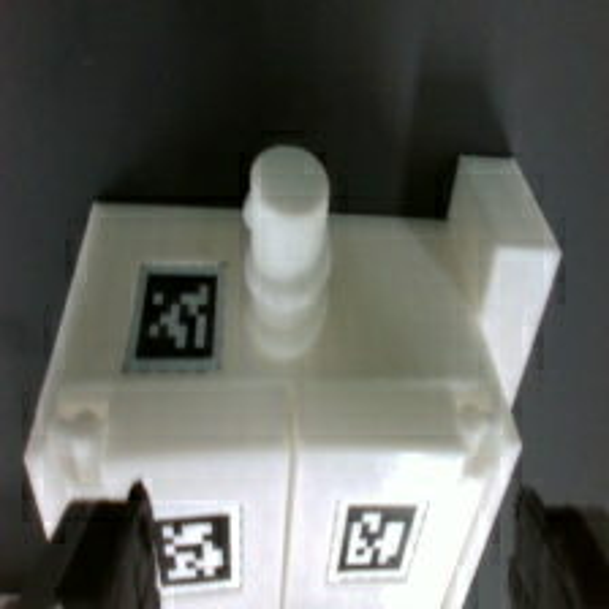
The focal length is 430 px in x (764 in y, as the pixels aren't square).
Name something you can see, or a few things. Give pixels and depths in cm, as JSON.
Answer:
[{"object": "raised corner block", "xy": [498, 205], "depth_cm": 13.5}, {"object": "square tag", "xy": [178, 308], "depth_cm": 12.1}, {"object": "short round peg", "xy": [286, 224], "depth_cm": 10.3}, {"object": "cabinet", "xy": [381, 341], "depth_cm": 12.4}]

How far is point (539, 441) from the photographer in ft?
0.70

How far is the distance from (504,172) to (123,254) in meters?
0.12

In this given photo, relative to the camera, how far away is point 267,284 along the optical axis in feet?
0.36

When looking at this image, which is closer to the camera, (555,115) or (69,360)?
(69,360)

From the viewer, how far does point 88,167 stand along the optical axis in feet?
0.44

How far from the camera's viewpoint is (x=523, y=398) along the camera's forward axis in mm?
200

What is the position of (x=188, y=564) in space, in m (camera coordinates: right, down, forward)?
(-0.033, 0.042, 0.120)

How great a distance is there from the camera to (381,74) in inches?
5.25

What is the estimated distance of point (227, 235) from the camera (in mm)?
137

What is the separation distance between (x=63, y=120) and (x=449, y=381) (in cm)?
12.1

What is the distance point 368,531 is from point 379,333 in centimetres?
3.2

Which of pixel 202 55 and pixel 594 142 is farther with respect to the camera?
pixel 594 142

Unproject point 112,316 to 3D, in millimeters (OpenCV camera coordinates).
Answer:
(-54, 3, 118)

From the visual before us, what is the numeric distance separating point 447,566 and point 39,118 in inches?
5.73

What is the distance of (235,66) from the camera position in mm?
128

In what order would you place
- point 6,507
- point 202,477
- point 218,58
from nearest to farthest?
1. point 202,477
2. point 218,58
3. point 6,507

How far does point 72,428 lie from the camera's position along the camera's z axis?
0.10 meters
